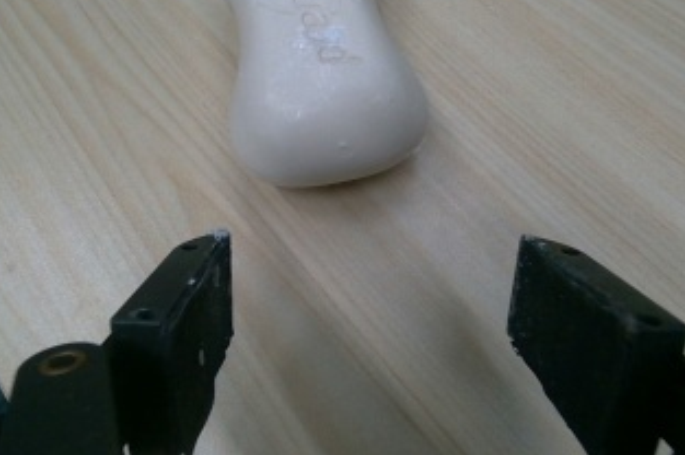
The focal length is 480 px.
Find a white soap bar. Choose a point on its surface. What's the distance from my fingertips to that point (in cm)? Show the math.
Where the fingertips would meet: at (362, 257), depth: about 11.2 cm
White soap bar: at (327, 114), depth: about 11.1 cm
Ahead = object depth - fingertip depth = 11.1 - 11.2 = -0.1 cm
Right of the fingertips: about -0.8 cm
Down from the fingertips: about -3.3 cm
Distance = sqrt(ahead^2 + right^2 + down^2) = sqrt((-0.1)^2 + (-0.8)^2 + (-3.3)^2) = 3.4 cm
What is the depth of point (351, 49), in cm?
11.4
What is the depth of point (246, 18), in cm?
12.3
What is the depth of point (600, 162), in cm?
13.4
